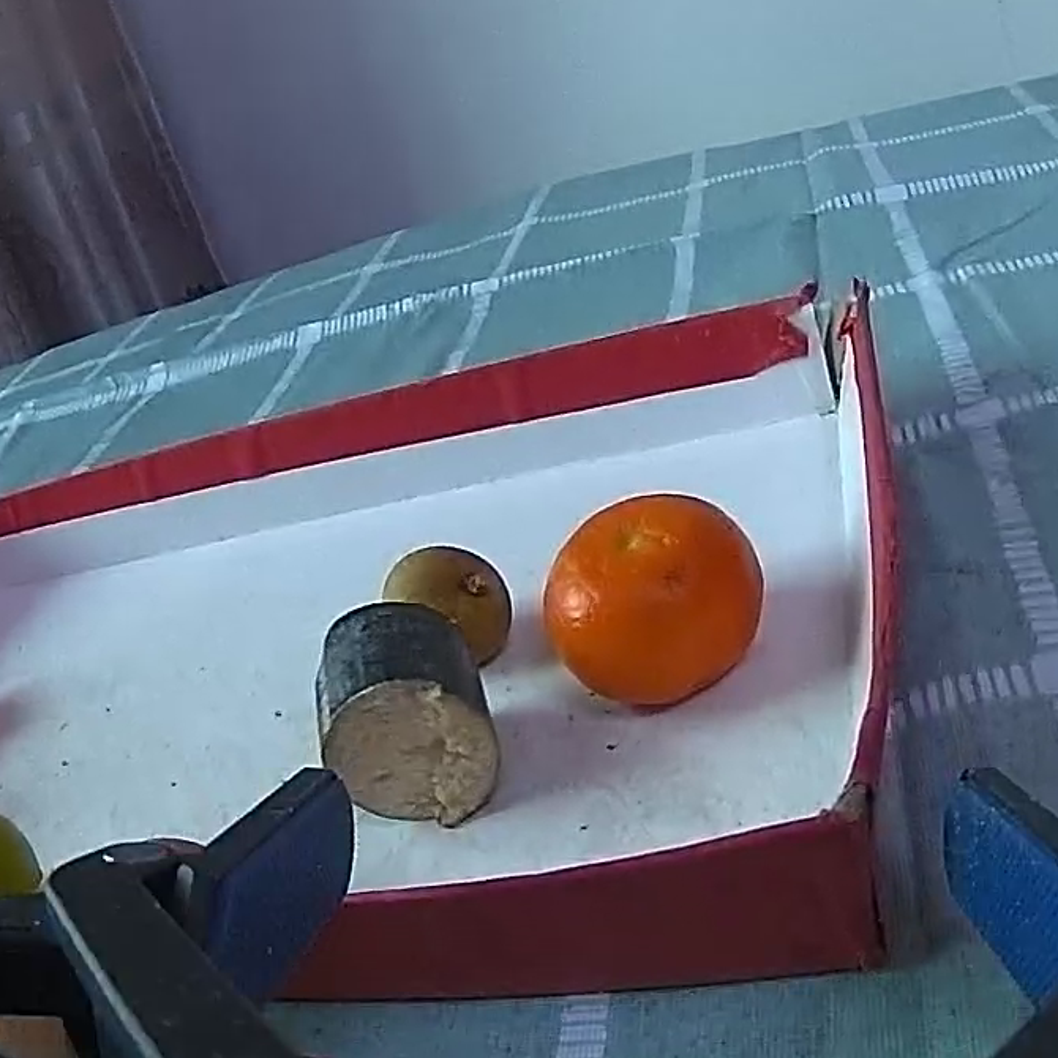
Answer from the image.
Q1. Nudge the orange located at (x=649, y=604) a little leftward in the picture: are the brown round fruit located at (x=457, y=583) and the orange located at (x=649, y=604) then further apart or closer together? Format: JSON
A1. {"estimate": "closer together"}

Q2. A gripper sweeps horizontally across the image from the right edge to the left edge. Which does it pass first, the orange located at (x=649, y=604) or the brown round fruit located at (x=457, y=583)? Format: JSON
A2. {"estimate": "the orange"}

